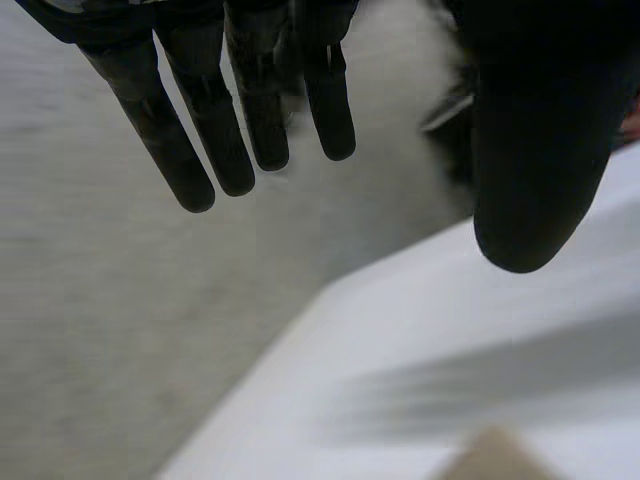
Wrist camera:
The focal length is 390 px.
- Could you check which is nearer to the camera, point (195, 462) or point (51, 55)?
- point (195, 462)
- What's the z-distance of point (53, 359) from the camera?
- 0.552 m
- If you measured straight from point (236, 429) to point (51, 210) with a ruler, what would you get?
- 0.449 m
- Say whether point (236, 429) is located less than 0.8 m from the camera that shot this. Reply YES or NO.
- YES
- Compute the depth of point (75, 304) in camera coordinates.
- 0.595 m
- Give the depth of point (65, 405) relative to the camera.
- 0.542 m
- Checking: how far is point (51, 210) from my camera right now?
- 0.621 m
